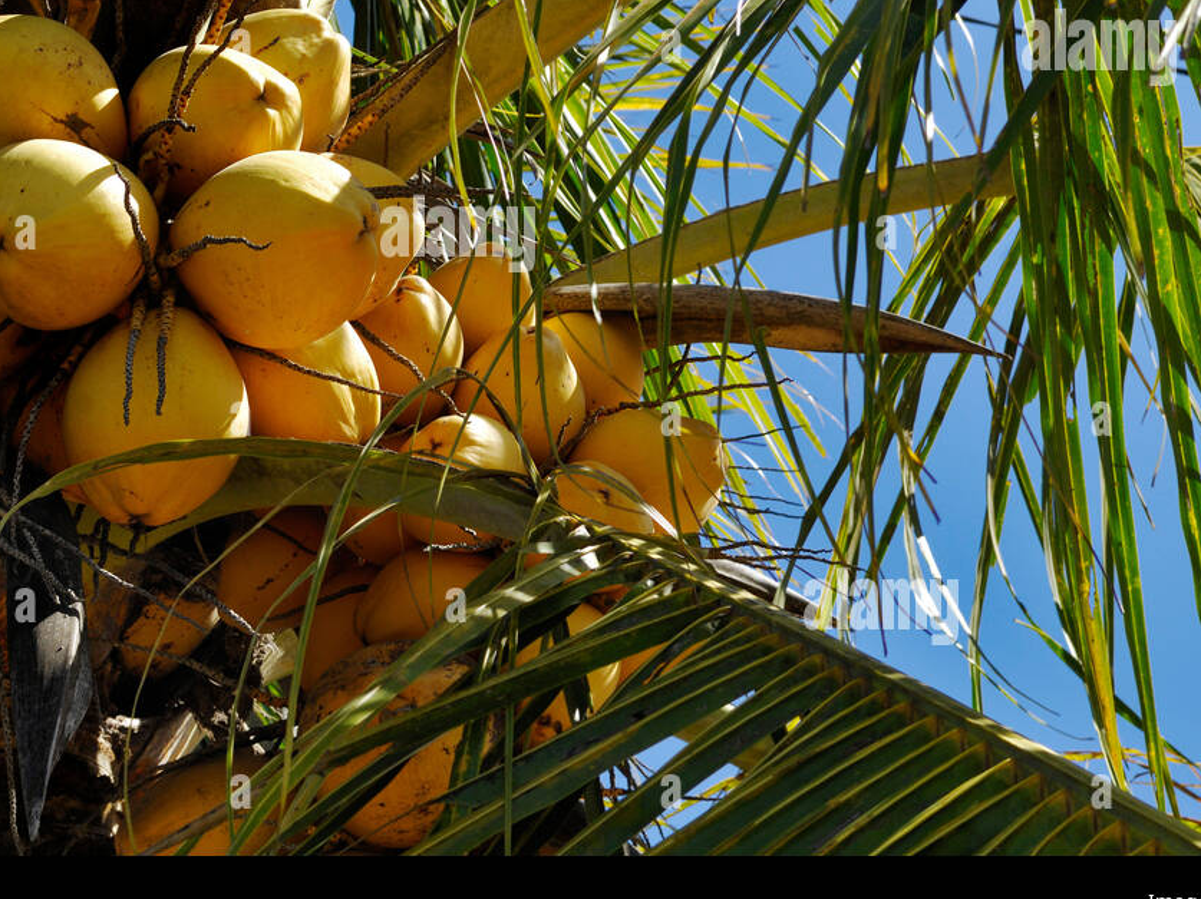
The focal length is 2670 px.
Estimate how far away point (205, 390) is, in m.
2.446
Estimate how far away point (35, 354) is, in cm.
258.6
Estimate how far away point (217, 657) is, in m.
2.777
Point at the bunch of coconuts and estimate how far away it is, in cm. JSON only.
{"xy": [263, 346], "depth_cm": 249.6}
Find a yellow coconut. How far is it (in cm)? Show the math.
Position in the image: (154, 419)
Edges: (116, 521), (191, 313)
Span in pixels = sqrt((191 - 116)**2 + (521 - 313)**2) = 221 px
Actual span ~ 20.3 cm
Distance = focal length * actual span / span in pixels = 2670 * 20.3 / 221 = 245.3 cm
